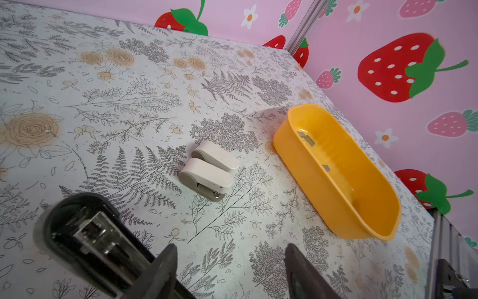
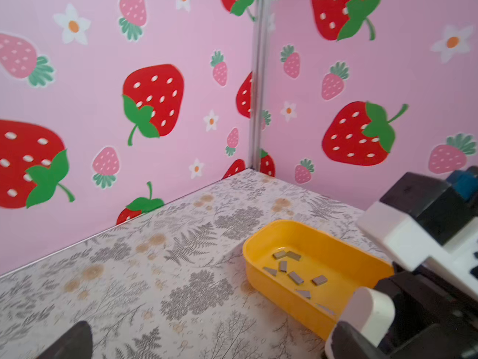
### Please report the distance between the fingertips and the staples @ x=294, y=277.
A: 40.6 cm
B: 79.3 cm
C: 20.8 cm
A: 40.6 cm

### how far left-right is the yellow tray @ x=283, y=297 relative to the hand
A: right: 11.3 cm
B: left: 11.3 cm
A: right: 11.3 cm

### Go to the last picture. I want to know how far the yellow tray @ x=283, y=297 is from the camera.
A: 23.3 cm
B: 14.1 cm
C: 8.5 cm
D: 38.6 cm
D: 38.6 cm

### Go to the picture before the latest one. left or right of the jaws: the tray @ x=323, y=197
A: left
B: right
B: right

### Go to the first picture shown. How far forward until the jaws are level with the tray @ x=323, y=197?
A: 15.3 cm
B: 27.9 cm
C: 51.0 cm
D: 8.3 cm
A: 15.3 cm

